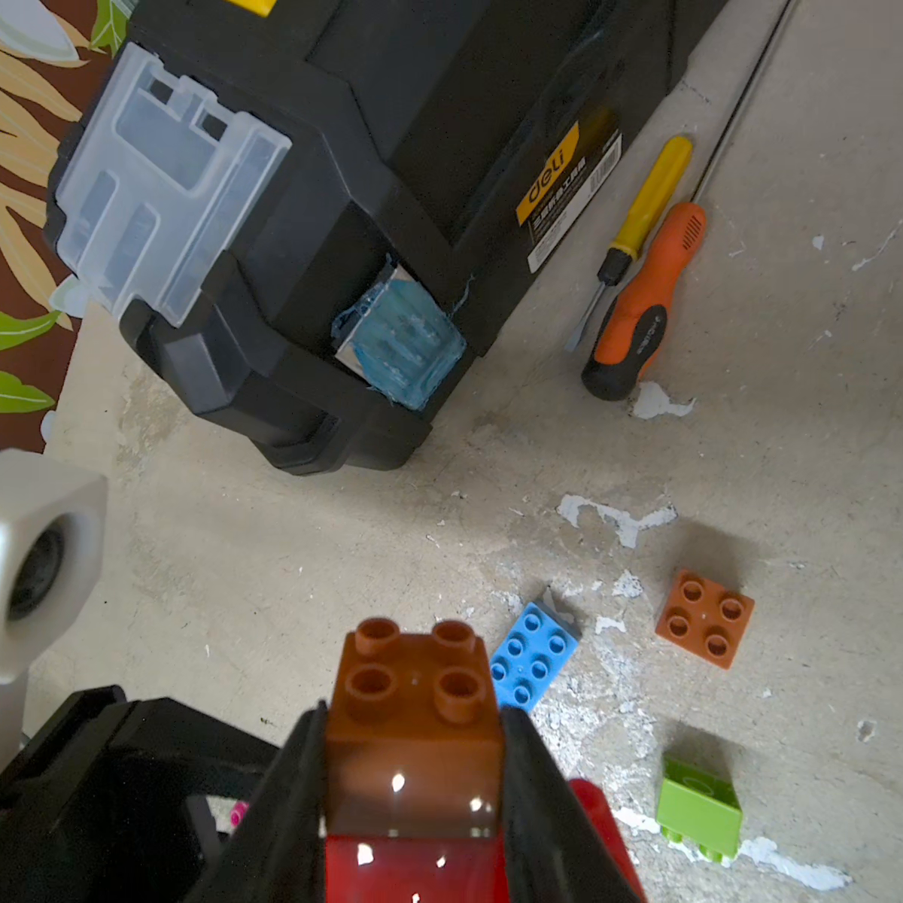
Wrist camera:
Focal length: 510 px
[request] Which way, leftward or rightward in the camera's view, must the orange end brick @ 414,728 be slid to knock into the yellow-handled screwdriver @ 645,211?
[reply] Rightward.
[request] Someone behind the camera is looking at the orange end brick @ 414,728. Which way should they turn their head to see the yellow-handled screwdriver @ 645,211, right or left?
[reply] Right.
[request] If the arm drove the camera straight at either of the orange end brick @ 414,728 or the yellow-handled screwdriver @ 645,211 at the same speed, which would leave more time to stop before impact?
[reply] The yellow-handled screwdriver.
